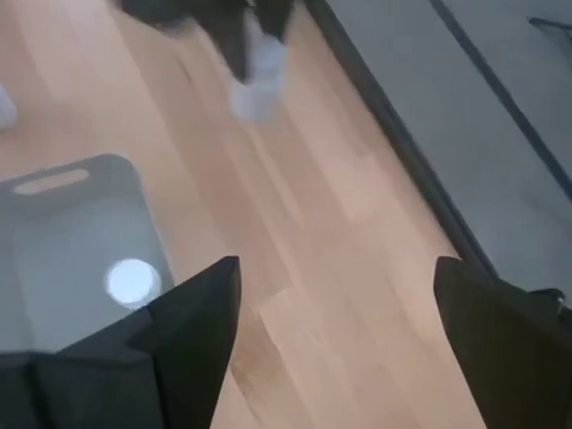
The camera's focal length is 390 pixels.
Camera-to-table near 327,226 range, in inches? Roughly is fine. approximately 18 inches
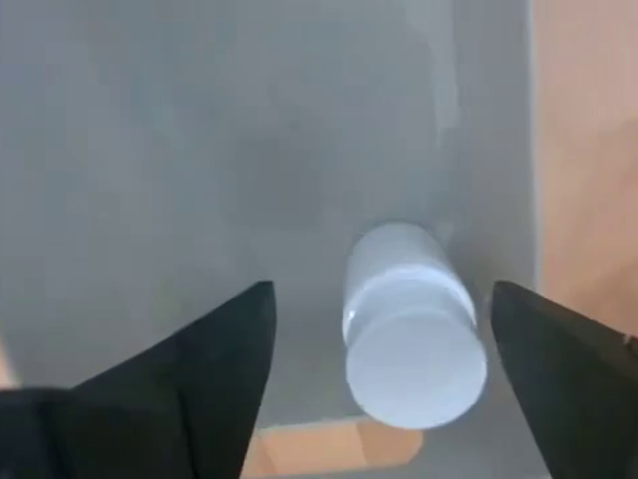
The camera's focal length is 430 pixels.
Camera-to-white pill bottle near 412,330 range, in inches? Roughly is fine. approximately 4 inches
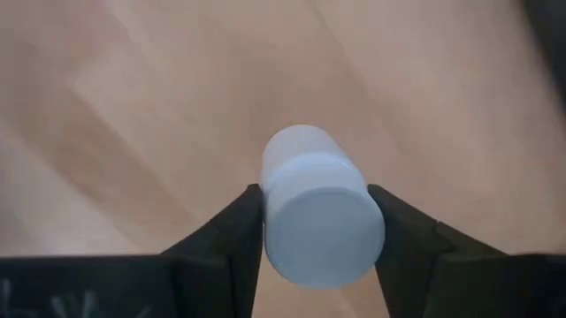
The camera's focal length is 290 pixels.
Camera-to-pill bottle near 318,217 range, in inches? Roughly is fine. approximately 3 inches
